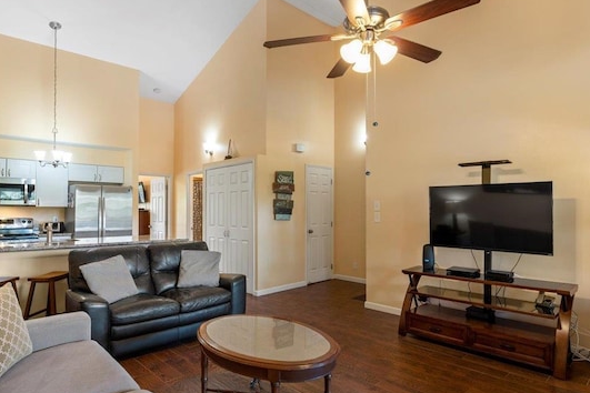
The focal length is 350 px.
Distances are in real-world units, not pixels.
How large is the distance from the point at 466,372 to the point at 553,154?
2140 mm

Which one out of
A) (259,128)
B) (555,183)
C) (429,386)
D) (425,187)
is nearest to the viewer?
(429,386)

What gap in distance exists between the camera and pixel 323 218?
636 cm

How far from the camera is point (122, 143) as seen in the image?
21.5 feet

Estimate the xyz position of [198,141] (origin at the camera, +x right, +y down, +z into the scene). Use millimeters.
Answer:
(-1986, -1121, 7183)

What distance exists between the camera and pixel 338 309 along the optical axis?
4.55 metres

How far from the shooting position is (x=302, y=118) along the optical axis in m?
5.98

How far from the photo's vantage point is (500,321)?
3.26 meters

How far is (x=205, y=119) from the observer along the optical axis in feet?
22.8

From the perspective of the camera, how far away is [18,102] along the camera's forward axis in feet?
18.0

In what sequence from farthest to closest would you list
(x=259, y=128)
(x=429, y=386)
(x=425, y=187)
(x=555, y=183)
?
(x=259, y=128) > (x=425, y=187) > (x=555, y=183) > (x=429, y=386)

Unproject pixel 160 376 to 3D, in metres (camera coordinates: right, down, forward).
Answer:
(-1.07, 1.44, 2.71)

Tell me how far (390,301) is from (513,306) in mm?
1514

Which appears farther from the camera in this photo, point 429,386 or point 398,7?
point 398,7

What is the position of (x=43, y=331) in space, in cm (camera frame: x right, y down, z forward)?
(-157, 84, 214)

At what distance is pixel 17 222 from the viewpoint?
5.68 meters

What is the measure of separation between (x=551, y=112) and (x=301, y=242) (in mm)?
3854

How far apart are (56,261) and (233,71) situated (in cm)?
404

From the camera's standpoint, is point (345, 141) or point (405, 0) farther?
point (345, 141)

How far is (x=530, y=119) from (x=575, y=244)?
124 centimetres

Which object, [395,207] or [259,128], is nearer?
[395,207]

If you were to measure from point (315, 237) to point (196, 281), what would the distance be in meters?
2.85

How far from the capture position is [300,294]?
5.33 metres
